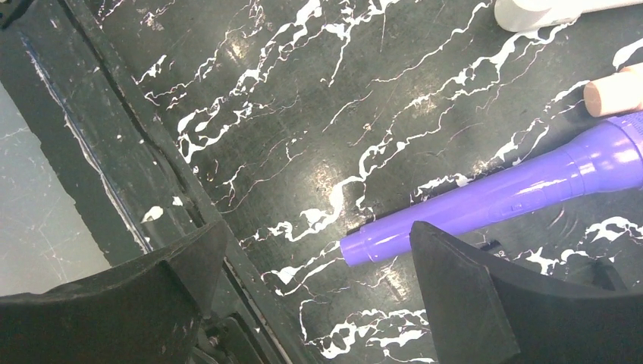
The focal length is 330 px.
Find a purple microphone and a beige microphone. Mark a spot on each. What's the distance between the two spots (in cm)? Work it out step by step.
Purple microphone: at (494, 199), depth ~ 22.6 cm
Beige microphone: at (616, 91), depth ~ 21.1 cm
Gap in the image plane ~ 10.1 cm
Depth gap = 22.6 - 21.1 = 1.5 cm
Total distance = sqrt(gap in the image plane**2 + depth gap**2) = sqrt(10.1**2 + 1.5**2) = 10.2 cm
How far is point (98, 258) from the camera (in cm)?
36.4
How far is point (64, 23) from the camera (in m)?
0.356
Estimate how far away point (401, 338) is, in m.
0.284
